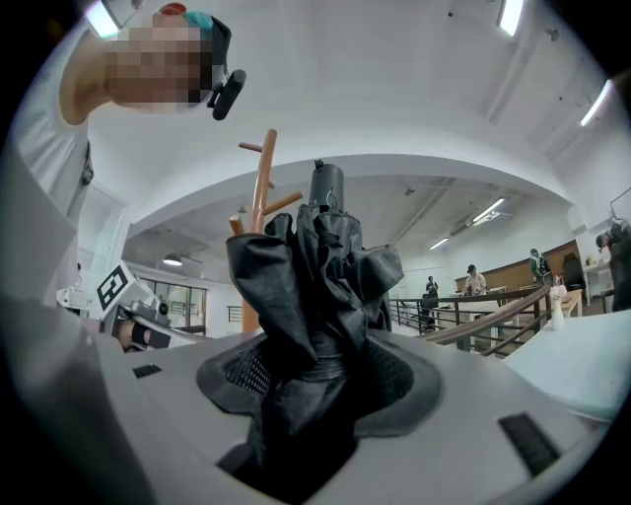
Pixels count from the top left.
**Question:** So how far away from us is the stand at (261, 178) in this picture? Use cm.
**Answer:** 32.4 centimeters

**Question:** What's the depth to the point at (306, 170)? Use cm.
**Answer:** 118.1 centimeters

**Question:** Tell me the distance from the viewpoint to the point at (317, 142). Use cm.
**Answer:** 111.8 centimeters

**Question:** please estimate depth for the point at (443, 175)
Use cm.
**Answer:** 115.5 centimeters

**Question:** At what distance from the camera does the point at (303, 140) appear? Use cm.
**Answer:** 114.3 centimeters

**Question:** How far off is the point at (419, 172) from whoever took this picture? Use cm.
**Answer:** 116.7 centimeters

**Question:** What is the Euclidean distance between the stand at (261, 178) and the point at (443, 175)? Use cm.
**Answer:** 175.7 centimeters

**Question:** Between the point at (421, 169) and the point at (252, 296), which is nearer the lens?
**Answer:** the point at (252, 296)

